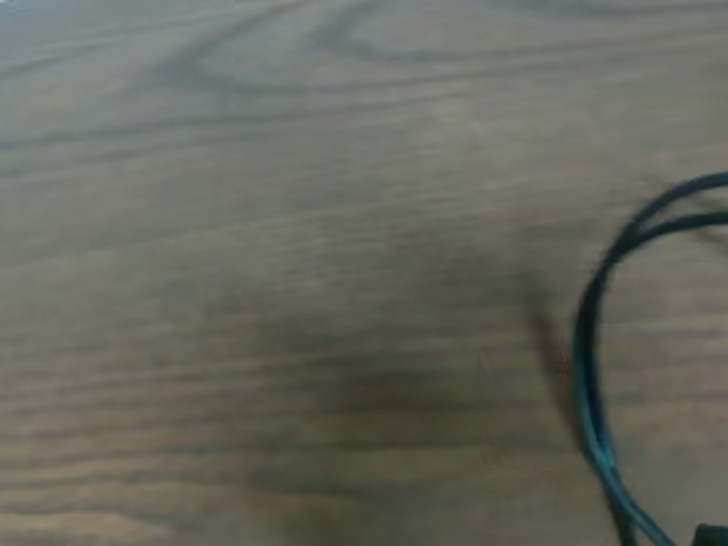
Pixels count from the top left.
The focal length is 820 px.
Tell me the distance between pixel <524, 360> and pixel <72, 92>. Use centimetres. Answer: 29.1 centimetres
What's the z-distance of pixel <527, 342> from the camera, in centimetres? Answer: 33.6 centimetres
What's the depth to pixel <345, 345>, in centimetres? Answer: 34.7 centimetres
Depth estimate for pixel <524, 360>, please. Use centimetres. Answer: 33.2 centimetres
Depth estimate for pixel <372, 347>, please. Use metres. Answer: 0.345 metres
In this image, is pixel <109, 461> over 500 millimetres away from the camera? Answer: no
